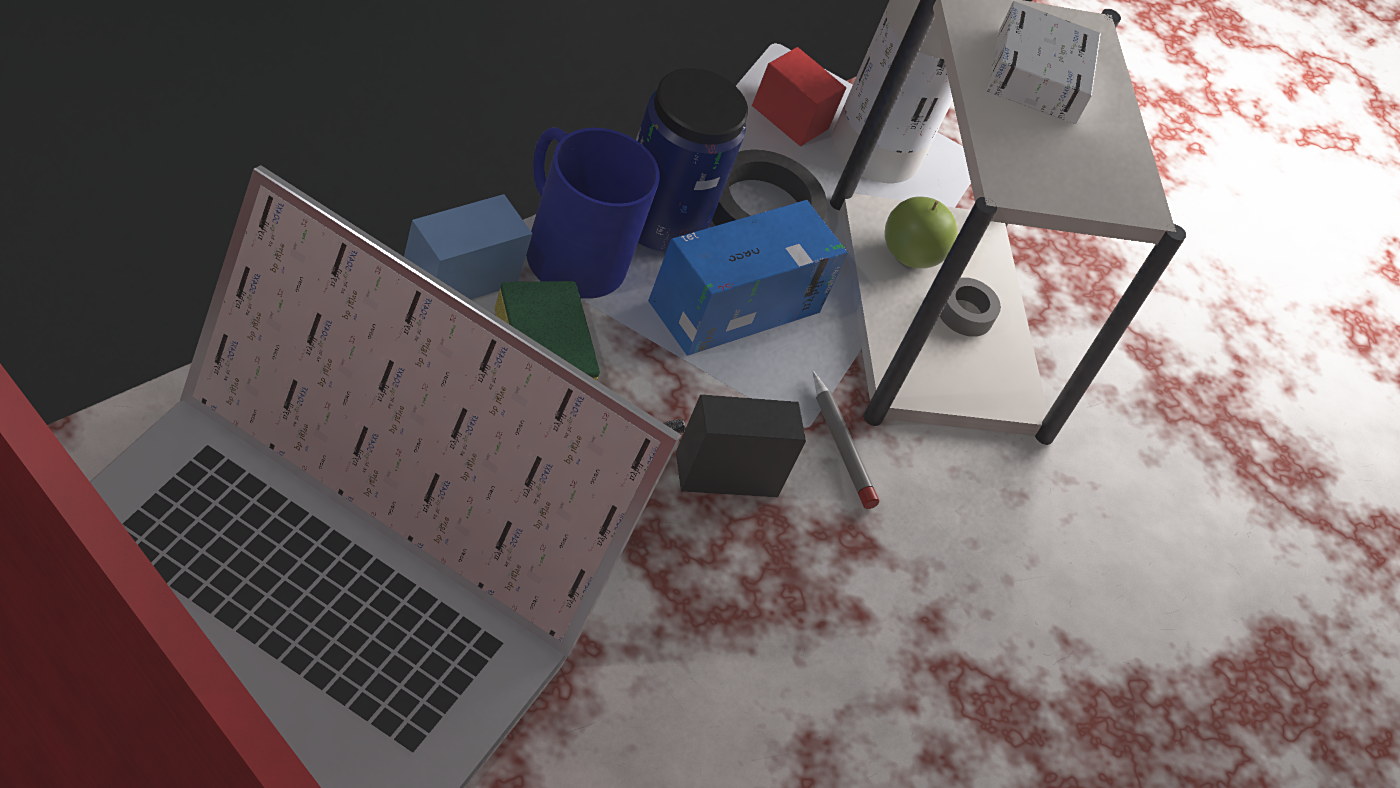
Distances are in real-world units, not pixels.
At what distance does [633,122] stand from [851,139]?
1.19m

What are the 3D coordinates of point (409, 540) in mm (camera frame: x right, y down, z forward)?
(-209, 106, 1467)

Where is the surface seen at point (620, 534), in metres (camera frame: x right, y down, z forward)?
(-0.054, 0.096, 1.386)

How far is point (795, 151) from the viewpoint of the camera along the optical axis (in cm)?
187.0

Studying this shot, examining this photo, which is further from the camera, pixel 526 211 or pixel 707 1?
pixel 707 1

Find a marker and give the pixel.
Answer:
[845,445]

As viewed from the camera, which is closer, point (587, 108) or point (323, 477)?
point (323, 477)

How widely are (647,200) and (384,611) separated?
0.40m

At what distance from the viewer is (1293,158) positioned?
2.06 metres

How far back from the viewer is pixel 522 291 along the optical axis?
5.347 ft

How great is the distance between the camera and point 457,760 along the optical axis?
1.38m

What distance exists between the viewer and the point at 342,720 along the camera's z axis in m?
1.37

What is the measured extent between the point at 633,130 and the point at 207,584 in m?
1.69

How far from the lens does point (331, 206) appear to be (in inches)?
108.04

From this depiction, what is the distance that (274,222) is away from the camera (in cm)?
139.7

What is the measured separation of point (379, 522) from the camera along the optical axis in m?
1.47

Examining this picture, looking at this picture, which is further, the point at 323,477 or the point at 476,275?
the point at 476,275

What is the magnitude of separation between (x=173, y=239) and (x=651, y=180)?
3.859 ft
